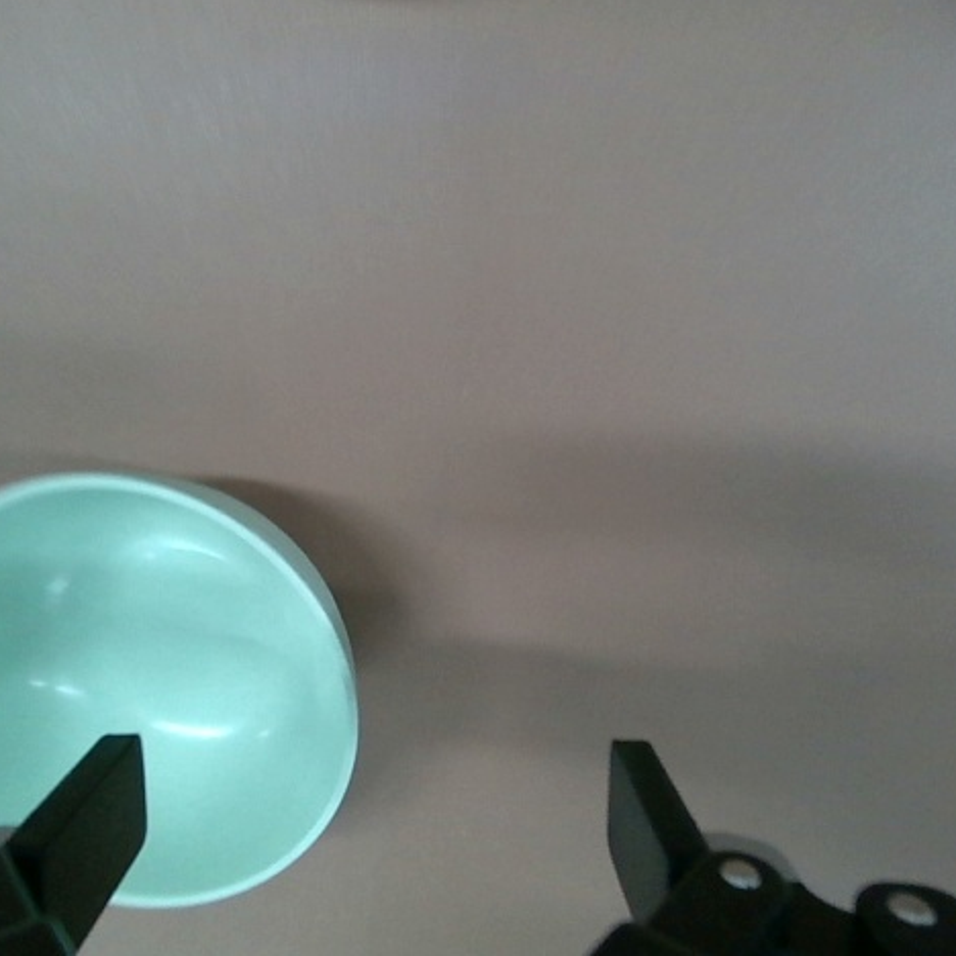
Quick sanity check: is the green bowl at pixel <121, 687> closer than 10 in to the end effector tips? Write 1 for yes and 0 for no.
1
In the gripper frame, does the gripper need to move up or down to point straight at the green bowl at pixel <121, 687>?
down
